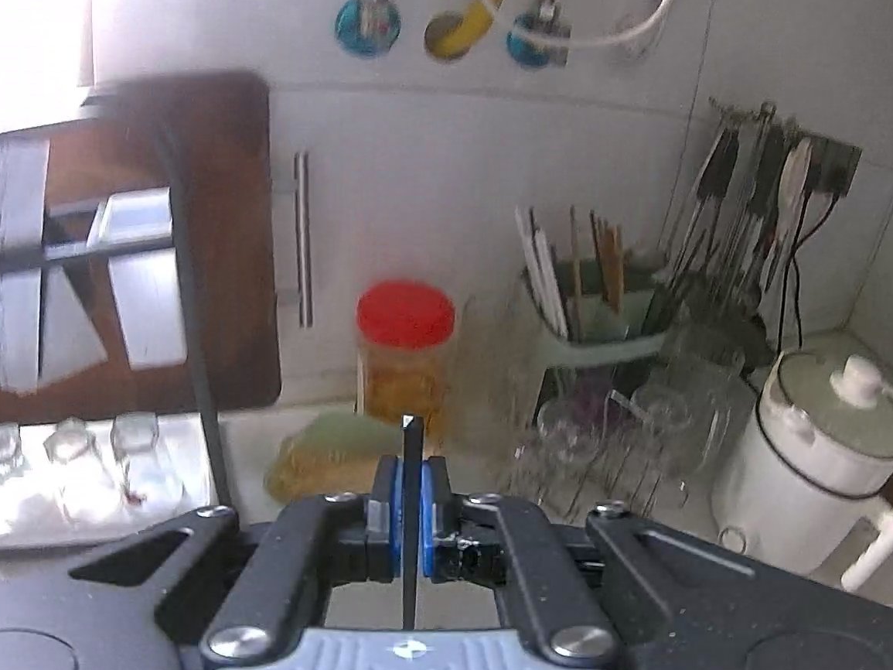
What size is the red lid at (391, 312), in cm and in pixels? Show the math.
True size ≈ 8.9 cm
Edge pixels: (357, 308), (454, 320)
Size in pixels = √((454 - 357)² + (320 - 308)²) = 98 px
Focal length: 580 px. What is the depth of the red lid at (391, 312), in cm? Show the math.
Distance from the camera = focal length × true size / size in pixels = 580 × 8.9 / 98 = 52.7 cm
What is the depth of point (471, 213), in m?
0.569
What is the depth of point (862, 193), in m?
0.754
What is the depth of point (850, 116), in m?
0.653
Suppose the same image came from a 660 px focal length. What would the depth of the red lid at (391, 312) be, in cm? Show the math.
Distance from the camera = focal length × true size / size in pixels = 660 × 8.9 / 98 = 59.9 cm
